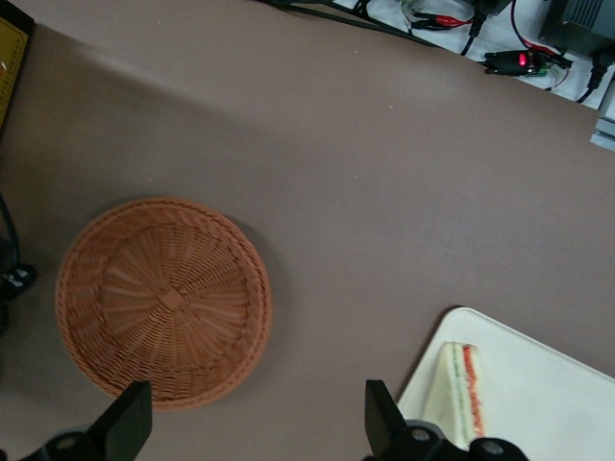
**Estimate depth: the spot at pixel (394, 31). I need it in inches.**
20.8in

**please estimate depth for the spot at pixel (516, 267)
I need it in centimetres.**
55.8cm

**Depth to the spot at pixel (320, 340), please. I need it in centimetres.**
55.8cm

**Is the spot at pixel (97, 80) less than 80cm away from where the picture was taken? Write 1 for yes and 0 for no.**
1

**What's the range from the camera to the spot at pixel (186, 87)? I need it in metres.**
0.535m

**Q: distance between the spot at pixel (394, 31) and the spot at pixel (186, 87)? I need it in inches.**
12.1in

